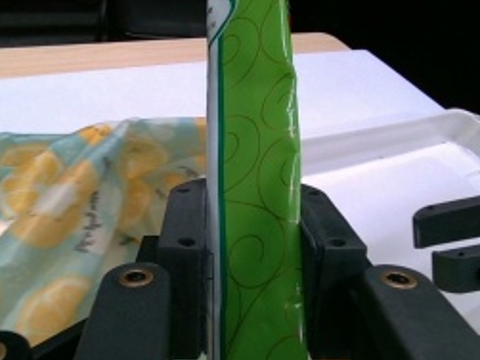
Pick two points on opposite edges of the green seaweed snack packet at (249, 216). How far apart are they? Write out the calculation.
True span ≈ 1.9 cm
Endpoints: (211, 218), (299, 214)
Span in pixels = √((299 − 211)² + (218 − 214)²) = 88 px
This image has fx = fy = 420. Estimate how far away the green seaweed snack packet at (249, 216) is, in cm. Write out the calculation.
Depth = focal length × true span ÷ span in pixels = 420 × 1.9 ÷ 88 = 9.1 cm
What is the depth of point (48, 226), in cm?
18.8
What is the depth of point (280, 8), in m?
0.094
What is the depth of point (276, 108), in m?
0.090
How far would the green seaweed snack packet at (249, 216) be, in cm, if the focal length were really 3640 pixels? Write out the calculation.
Depth = focal length × true span ÷ span in pixels = 3640 × 1.9 ÷ 88 = 78.6 cm
